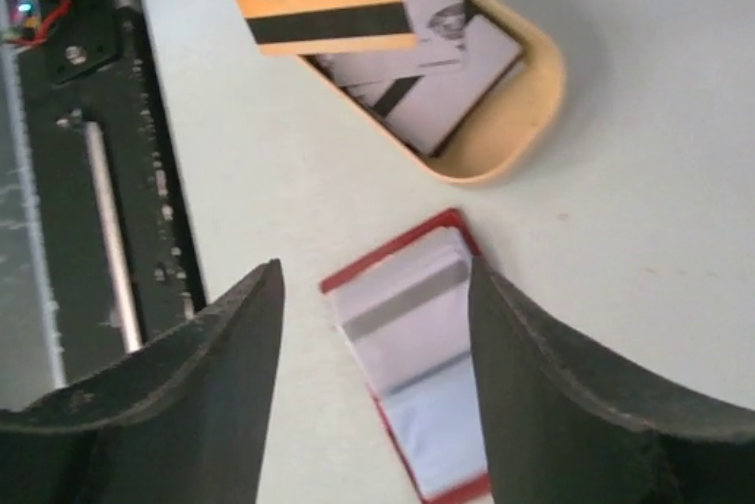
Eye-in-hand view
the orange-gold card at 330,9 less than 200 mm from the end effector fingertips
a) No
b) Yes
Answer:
b
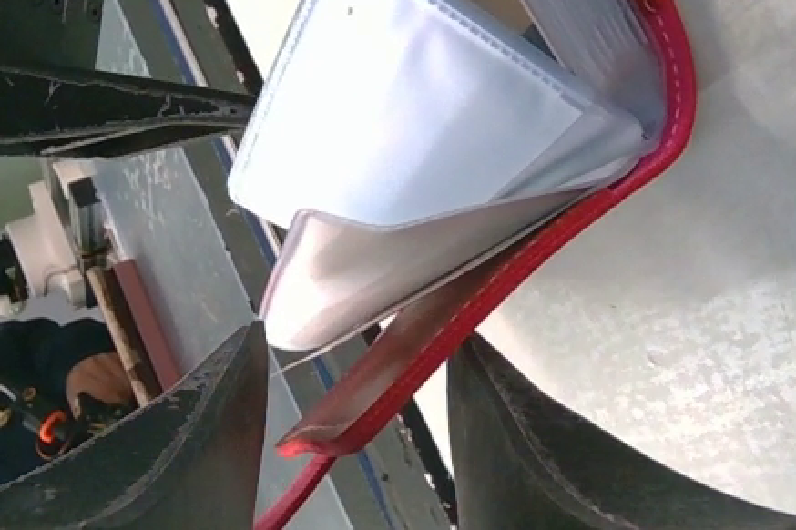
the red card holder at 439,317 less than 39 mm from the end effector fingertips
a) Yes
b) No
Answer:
a
